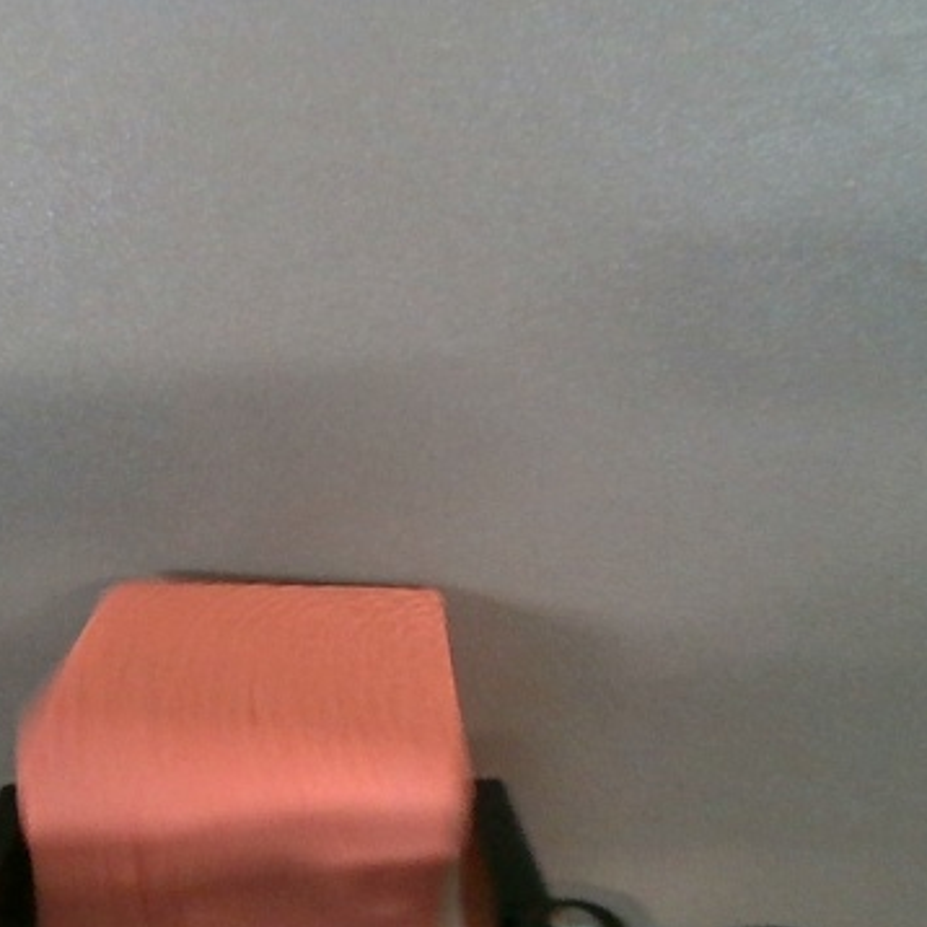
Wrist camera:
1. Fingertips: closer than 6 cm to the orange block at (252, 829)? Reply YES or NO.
YES
